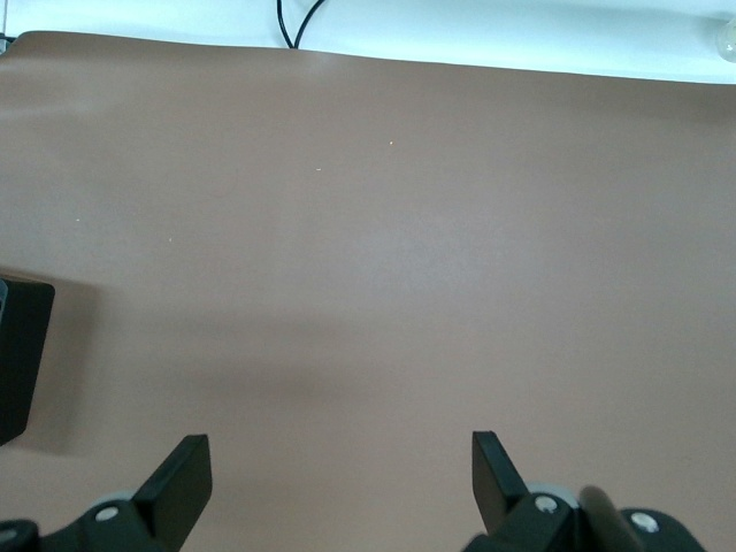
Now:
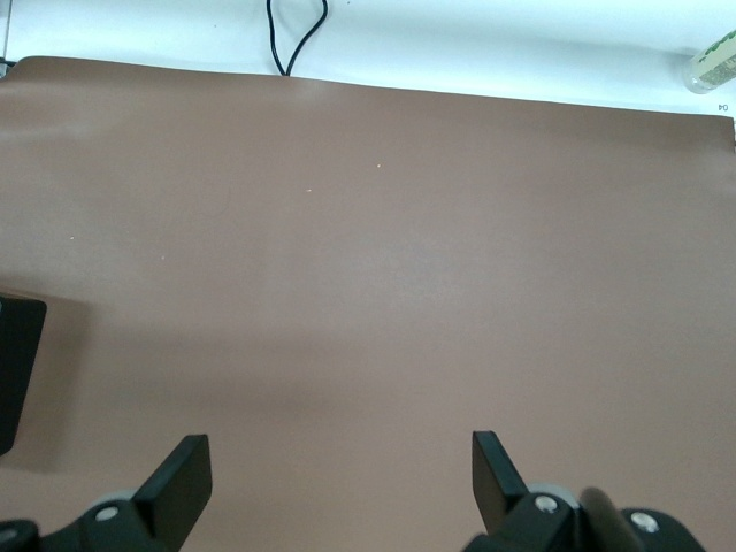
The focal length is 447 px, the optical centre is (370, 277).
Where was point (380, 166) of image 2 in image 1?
[392, 143]
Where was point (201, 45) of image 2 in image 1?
[205, 17]
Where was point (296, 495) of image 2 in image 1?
[307, 479]
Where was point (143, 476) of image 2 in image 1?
[154, 459]
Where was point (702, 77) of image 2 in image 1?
out of view
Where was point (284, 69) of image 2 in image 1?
[292, 42]
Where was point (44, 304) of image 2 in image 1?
[51, 287]
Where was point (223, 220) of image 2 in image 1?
[231, 200]
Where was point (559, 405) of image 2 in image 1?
[576, 390]
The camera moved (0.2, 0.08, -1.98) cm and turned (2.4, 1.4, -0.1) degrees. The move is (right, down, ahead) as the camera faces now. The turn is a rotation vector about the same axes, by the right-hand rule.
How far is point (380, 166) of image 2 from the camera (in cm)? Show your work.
Match in image 1: (392, 143)
Lens distortion: small
Without the rotation = (392, 143) rotated by (-2.4, -1.4, 0.1) degrees = (381, 163)
Shift in y = 163 - 166 = -3 px, too small to triangulate
Depth ≈ 68.3 cm
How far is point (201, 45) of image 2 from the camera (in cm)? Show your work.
Match in image 1: (205, 17)
Lens distortion: small
Without the rotation = (205, 17) rotated by (-2.4, -1.4, 0.1) degrees = (197, 39)
Shift in y = 39 - 45 = -6 px, too small to triangulate
Depth ≈ 68.1 cm
